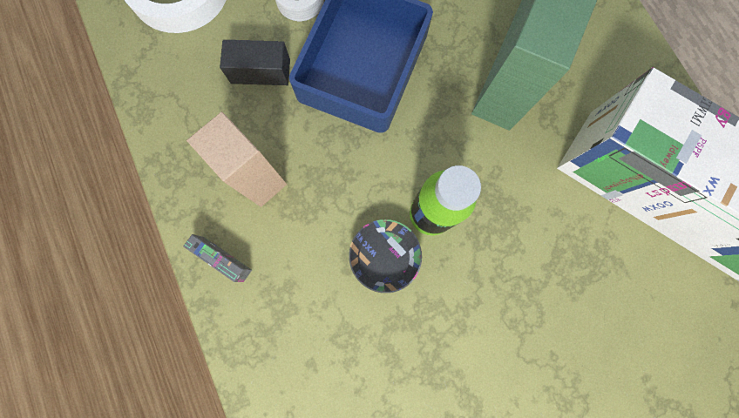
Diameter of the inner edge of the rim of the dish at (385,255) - 6.5 cm
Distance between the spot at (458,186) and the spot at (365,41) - 22.7 cm
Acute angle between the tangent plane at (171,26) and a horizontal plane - 90°
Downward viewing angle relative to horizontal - 80°
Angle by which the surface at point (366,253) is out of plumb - 90°
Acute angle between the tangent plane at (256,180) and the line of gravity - 0°
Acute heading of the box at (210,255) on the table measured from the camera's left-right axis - 33°
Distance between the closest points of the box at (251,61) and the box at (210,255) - 16.4 cm
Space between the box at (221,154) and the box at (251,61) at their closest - 7.7 cm
